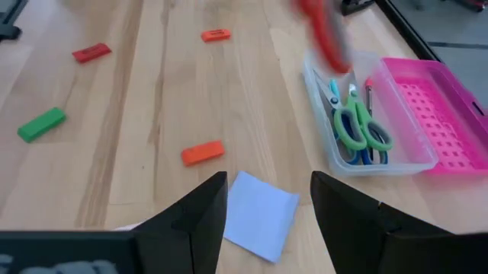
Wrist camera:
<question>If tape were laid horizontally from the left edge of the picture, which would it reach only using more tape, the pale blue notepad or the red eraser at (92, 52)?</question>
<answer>the pale blue notepad</answer>
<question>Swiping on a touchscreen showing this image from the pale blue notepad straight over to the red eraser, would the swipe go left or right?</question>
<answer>left</answer>
